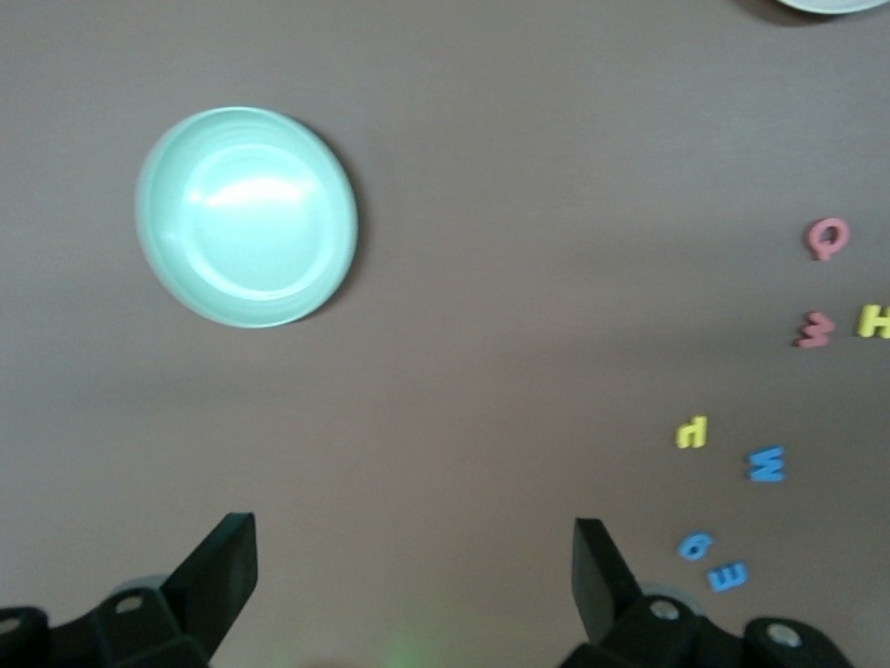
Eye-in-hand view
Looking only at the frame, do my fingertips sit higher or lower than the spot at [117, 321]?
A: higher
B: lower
B
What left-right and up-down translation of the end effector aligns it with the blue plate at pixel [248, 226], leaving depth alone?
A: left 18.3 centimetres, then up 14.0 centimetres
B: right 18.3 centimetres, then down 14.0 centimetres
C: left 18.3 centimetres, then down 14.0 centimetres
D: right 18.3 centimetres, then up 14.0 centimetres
A
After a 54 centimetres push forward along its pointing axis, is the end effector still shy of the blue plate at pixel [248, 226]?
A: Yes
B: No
B
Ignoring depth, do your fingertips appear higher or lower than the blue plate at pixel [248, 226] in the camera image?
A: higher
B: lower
B
